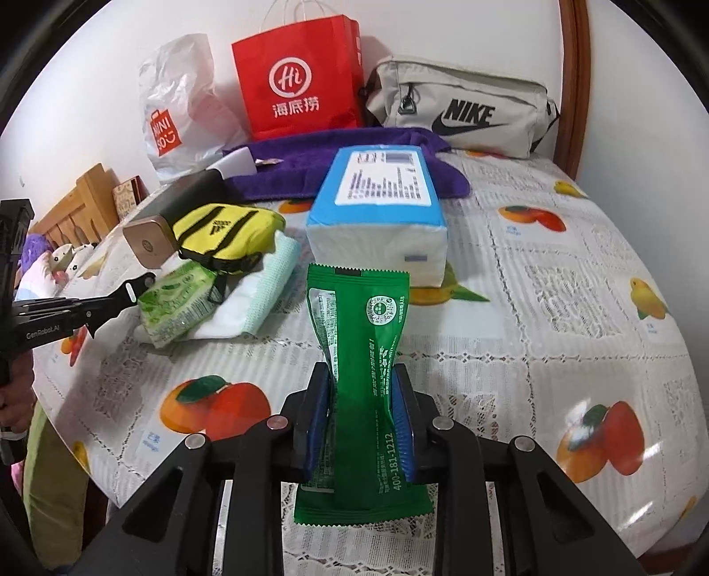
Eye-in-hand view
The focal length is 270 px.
Is pixel (399,166) nearer to the point the photo was taken from than the green pouch at (359,355)?
=> no
Is pixel (481,284) nearer to the point the photo was taken from than pixel (336,355)?
=> no
Is the counter at (554,310) nearer to the point the photo was taken from than pixel (376,374)?
=> no
Is the blue tissue pack at (381,208) nearer to the point the photo was taken from than pixel (336,133)?
=> yes
